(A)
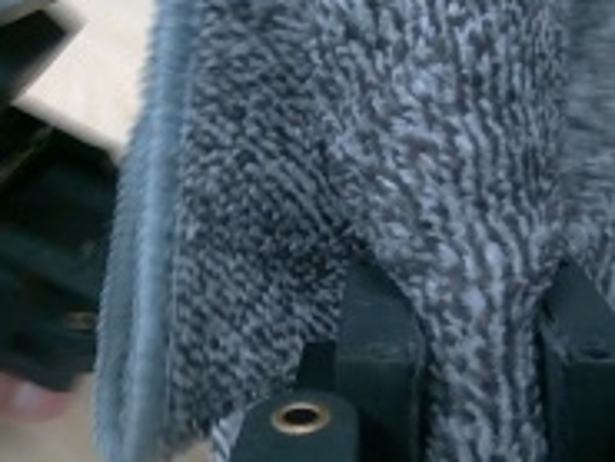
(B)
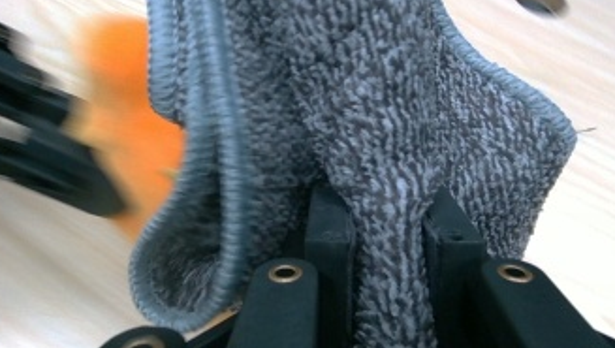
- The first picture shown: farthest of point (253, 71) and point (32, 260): point (32, 260)
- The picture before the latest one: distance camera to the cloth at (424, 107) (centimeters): 8.4
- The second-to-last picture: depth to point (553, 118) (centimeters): 8.6
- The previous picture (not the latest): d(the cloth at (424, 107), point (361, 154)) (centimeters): 0.9
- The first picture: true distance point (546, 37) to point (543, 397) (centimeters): 4.3
